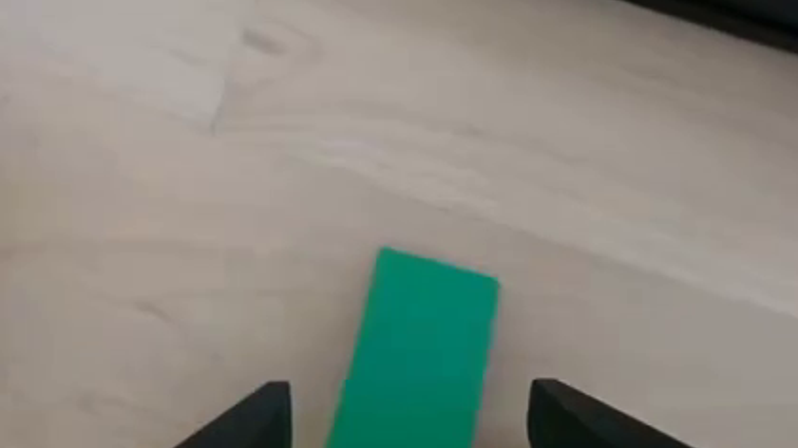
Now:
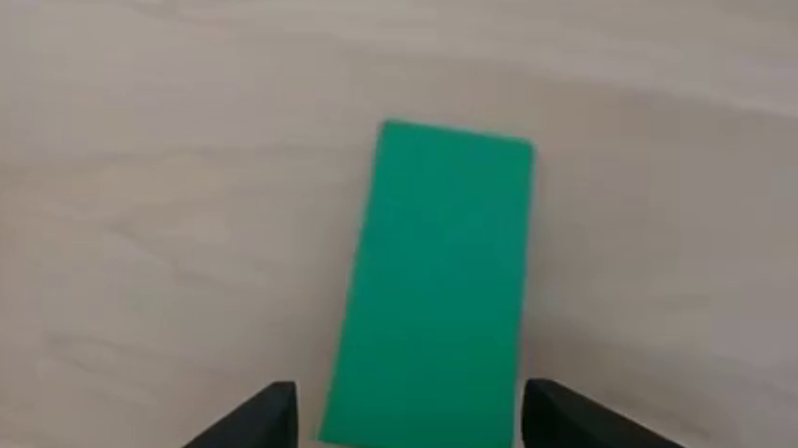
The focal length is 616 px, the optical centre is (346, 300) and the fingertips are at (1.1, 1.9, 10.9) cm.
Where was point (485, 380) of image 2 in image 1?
out of view
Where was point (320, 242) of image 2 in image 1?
[315, 339]
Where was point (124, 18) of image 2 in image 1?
[173, 129]
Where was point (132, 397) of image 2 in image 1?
out of view
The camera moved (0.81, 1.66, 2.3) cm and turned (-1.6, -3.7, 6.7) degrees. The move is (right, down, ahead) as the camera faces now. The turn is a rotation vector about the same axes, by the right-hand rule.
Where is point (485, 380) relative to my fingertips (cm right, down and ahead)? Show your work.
Same point in image 1: out of view, so can't triangulate
Depth ≈ 9.8 cm
Right of the camera = (x − centre x) × depth / focal length = (485 − 346) × 9.8 / 616 = 2.2 cm
Down from the camera = (y − centre y) × depth / focal length = (380 − 300) × 9.8 / 616 = 1.3 cm
Offset = (right, down, depth) − fingertips = (2.2, 1.3, 9.8) − (1.1, 1.9, 10.9) = (1.1, -0.6, -1.1) cm
Is that point where the fingertips would close? yes
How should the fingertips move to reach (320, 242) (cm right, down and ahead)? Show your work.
Same point in image 1: (315, 339)
Lens distortion: small
With the camera's turn undone = (315, 339) rotated by (1.6, 3.7, -6.7) degrees = (358, 323)
Parallax in y = 323 − 242 = 81 px
Pixels from centre = 323 − 300 = 23 px
Depth = (focal length × move down − pixels from centre × move ahead) / parallax = (616 × 1.66 − 23 × 2.3) / 81 = (1022.56 − 52.9) / 81 = 969.66 / 81 = 12.0 cm
Right of the camera = (x − centre x) × depth / focal length = (320 − 346) × 12.0 / 616 = -0.5 cm
Down from the camera = (y − centre y) × depth / focal length = (242 − 300) × 12.0 / 616 = -1.1 cm
Offset = (right, down, depth) − fingertips = (-0.5, -1.1, 12.0) − (1.1, 1.9, 10.9) = (-1.6, -3.0, 1.1) cm
Is that point where the fingertips would close? no
